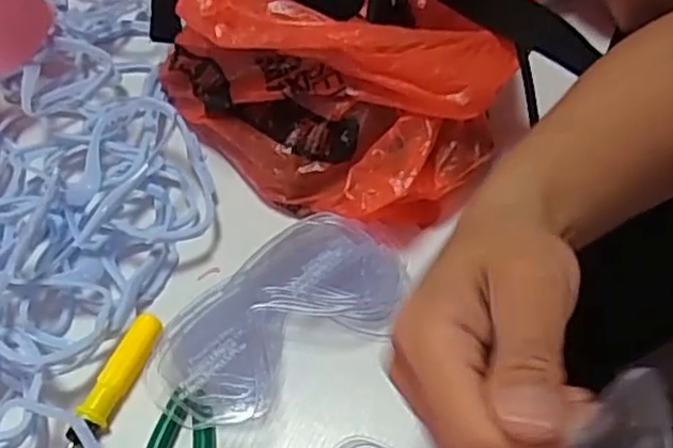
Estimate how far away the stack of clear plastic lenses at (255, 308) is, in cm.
39.6
